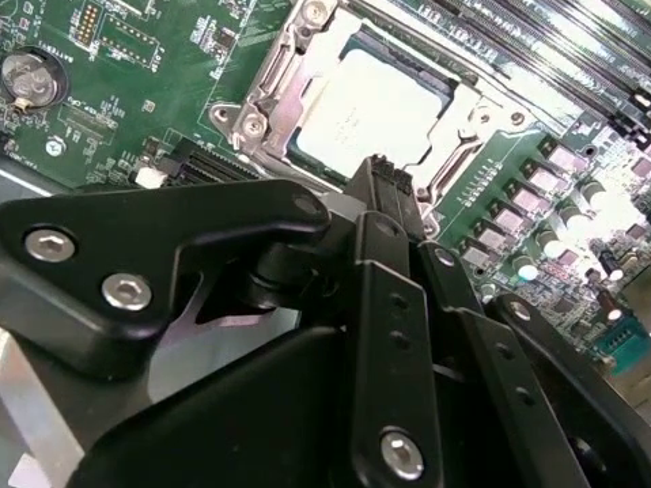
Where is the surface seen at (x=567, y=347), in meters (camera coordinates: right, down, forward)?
(0.052, 0.022, 0.115)

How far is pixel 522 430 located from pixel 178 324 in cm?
6.0

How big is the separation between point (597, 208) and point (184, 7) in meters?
0.169

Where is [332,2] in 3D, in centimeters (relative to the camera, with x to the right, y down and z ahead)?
(0.2, -7.9, 17.3)

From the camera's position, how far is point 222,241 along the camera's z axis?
0.095 metres

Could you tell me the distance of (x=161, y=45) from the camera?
0.190m

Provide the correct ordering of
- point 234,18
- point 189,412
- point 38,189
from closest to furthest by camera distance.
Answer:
1. point 189,412
2. point 234,18
3. point 38,189

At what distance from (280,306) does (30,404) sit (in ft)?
0.171

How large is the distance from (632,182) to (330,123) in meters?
0.120

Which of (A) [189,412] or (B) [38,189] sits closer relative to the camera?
(A) [189,412]

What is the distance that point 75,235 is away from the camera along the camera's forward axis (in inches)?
3.07

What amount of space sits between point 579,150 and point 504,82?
4.1 centimetres

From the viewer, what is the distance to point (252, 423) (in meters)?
0.068

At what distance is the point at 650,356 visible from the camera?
0.233 meters

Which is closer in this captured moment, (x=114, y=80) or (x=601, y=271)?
(x=114, y=80)

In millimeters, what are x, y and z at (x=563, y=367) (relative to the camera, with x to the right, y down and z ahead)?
(47, 25, 106)

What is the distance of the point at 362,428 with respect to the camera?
65mm

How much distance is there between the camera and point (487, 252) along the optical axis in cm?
22.0

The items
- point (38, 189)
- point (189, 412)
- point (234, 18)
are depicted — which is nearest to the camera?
point (189, 412)

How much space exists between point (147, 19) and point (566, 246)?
185 mm

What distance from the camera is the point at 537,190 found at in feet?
0.675

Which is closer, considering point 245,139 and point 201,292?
point 201,292

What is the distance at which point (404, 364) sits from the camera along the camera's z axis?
0.079 m
